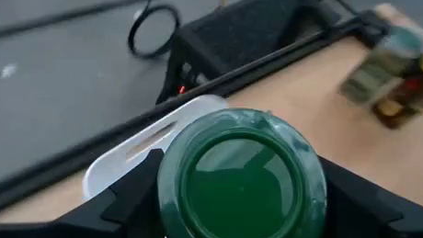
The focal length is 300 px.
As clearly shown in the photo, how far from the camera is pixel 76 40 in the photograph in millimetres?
1427

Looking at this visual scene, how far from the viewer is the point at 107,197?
6.8 centimetres

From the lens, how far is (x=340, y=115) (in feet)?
1.343

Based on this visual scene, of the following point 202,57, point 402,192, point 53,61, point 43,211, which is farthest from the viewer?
point 53,61

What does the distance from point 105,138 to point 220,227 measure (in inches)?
9.57

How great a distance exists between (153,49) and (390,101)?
1.232 m

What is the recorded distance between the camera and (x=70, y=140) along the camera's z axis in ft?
3.786

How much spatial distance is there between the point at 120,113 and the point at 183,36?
60.2 centimetres

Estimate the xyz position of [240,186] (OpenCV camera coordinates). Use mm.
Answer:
(7, 17, 74)

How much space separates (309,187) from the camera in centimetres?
7.4

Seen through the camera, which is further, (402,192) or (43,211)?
(402,192)

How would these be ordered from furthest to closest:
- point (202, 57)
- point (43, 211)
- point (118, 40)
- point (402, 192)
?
point (118, 40) > point (202, 57) > point (402, 192) > point (43, 211)

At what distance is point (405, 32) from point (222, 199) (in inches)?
15.63

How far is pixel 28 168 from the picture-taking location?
251 millimetres

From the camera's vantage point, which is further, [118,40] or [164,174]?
[118,40]

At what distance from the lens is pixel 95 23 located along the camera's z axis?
4.995 ft

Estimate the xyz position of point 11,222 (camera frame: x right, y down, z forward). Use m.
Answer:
(-0.167, 0.086, 0.242)

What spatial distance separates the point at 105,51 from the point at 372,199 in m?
1.522

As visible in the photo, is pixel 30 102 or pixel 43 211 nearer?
pixel 43 211

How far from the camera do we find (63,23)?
1.464 m

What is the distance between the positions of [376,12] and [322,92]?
0.250 metres

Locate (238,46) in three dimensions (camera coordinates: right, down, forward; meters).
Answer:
(0.076, -0.206, 0.845)

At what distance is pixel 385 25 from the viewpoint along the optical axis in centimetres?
52.8
